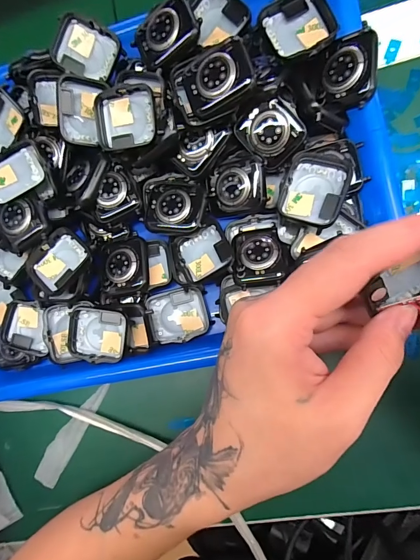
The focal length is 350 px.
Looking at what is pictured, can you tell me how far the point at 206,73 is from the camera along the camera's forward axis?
0.732 ft

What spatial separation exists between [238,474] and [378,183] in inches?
7.61

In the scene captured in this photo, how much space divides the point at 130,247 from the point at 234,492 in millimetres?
170

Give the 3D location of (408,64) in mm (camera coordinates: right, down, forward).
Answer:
(136, -147, 258)

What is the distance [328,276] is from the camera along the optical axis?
128mm

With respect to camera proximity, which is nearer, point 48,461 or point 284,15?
point 284,15

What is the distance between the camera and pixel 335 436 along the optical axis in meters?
0.134

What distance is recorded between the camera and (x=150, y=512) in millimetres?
160

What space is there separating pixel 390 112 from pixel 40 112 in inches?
9.74

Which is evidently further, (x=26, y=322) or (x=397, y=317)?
(x=26, y=322)

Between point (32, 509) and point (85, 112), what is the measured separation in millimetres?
309

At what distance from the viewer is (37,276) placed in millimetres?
242

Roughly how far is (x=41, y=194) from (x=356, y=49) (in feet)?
0.745

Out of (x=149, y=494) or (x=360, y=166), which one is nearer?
(x=149, y=494)

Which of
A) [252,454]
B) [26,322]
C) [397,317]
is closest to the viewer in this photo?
[252,454]

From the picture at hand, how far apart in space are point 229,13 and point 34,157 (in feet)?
0.536

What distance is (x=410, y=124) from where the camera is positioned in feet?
0.837

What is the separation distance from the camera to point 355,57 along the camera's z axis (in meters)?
0.224

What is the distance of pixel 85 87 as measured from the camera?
247 mm

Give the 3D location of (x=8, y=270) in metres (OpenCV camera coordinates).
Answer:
(-0.151, -0.006, 0.256)

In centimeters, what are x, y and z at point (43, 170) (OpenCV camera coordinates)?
(-11.7, -7.6, 24.6)

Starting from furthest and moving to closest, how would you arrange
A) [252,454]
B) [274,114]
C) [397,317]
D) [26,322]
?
[26,322] > [274,114] > [397,317] > [252,454]

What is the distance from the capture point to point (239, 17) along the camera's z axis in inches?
9.57
